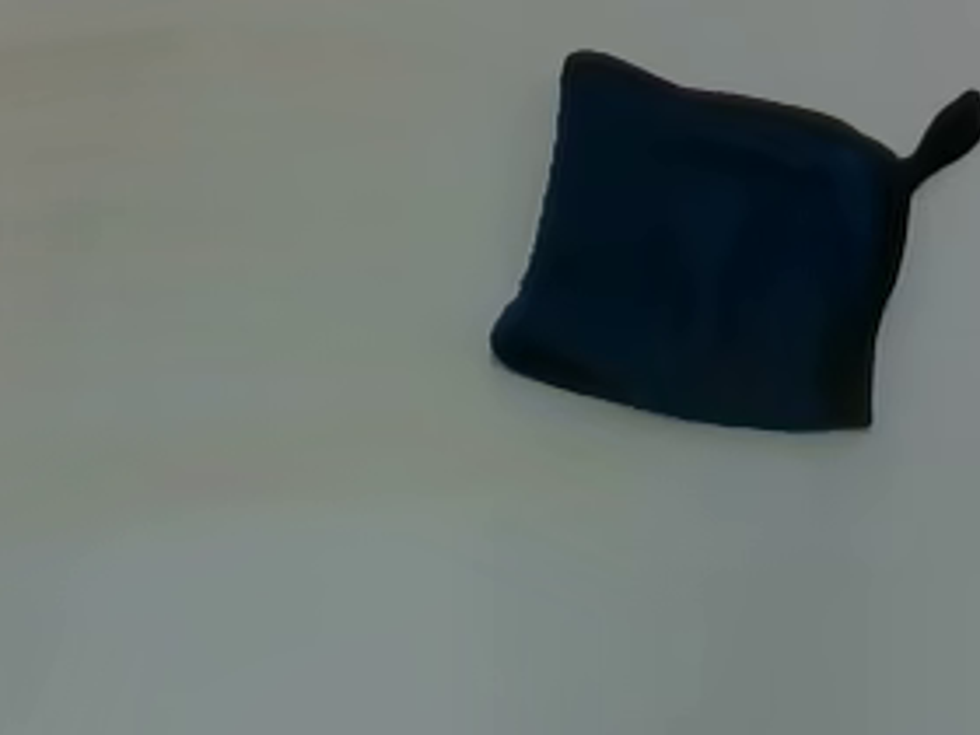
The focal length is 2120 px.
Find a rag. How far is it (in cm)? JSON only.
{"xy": [712, 267], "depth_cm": 61.6}
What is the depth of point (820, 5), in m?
0.677
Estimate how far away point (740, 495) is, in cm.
57.7
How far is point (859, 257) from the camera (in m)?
0.617
